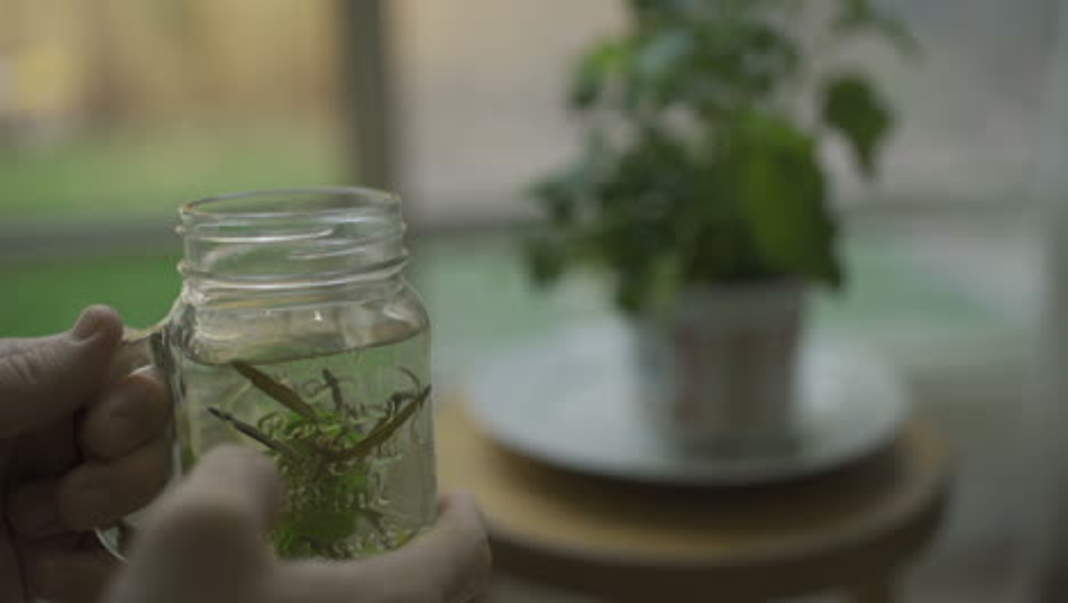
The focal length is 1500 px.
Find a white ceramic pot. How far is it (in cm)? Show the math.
Location: (722, 366)
Edges: (674, 444), (779, 282)
Size in pixels = sqrt((779 - 674)^2 + (444 - 282)^2) = 193 px
Physical size ≈ 10.6 cm
Distance = focal length * physical size / size in pixels = 1500 * 10.6 / 193 = 82.4 cm
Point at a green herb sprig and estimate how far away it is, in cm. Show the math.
Location: (325, 464)
Edges: (322, 371), (348, 558)
Size in pixels = sqrt((348 - 322)^2 + (558 - 371)^2) = 189 px
Physical size ≈ 5.7 cm
Distance = focal length * physical size / size in pixels = 1500 * 5.7 / 189 = 45.2 cm
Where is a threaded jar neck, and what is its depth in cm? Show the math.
Location: (293, 238)
Edges: (185, 243), (402, 234)
Size in pixels = sqrt((402 - 185)^2 + (243 - 234)^2) = 217 px
Physical size ≈ 6.9 cm
Distance = focal length * physical size / size in pixels = 1500 * 6.9 / 217 = 47.7 cm
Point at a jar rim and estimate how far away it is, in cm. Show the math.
Location: (290, 199)
Edges: (179, 208), (398, 197)
Size in pixels = sqrt((398 - 179)^2 + (208 - 197)^2) = 219 px
Physical size ≈ 7.3 cm
Distance = focal length * physical size / size in pixels = 1500 * 7.3 / 219 = 50.0 cm
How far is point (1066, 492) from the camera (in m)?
1.210
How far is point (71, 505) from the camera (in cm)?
50.0
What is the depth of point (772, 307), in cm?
80.6
